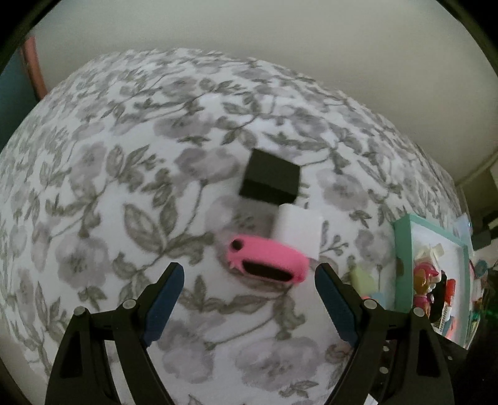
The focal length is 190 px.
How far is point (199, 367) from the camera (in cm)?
11.5
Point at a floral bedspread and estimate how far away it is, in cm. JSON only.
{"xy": [121, 173], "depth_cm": 17.0}
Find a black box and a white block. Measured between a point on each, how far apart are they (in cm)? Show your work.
Black box: pixel (270, 178), depth ≈ 16.4 cm
White block: pixel (296, 226), depth ≈ 15.1 cm
Offset across the image ≈ 4.6 cm
Depth offset = 16.4 - 15.1 = 1.3 cm
Straight-line distance = sqrt(offset across the image^2 + depth offset^2) = sqrt(4.6^2 + 1.3^2) = 4.8 cm
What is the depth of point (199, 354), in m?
0.121
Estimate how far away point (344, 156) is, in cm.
23.1
